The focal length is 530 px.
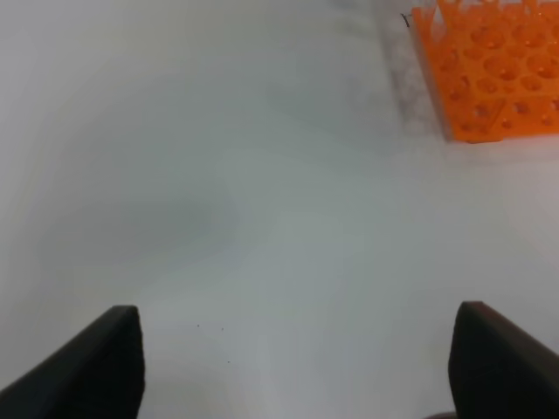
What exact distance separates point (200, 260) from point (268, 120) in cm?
14.5

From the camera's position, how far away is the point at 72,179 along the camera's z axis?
1.415 feet

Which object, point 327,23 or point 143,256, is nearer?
point 143,256

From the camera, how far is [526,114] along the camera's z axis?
1.476 ft

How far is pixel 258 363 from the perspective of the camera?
1.164 ft

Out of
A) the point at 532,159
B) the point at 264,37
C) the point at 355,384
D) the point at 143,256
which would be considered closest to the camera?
the point at 355,384

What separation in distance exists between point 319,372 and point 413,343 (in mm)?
68

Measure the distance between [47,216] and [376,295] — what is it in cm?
25.7

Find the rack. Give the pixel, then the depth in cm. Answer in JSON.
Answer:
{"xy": [489, 71], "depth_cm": 45.0}

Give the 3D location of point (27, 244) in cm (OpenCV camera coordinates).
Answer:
(-18.7, 2.8, 39.9)

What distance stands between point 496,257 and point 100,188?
1.019ft

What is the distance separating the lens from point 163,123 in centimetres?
46.3

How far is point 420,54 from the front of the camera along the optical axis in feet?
1.681

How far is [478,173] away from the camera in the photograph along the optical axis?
440 millimetres

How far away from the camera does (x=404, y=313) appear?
375 millimetres

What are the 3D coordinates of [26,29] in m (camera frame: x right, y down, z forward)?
(-0.246, -0.174, 0.524)

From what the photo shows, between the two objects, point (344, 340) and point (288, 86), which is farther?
point (288, 86)

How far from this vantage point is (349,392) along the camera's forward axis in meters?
0.346
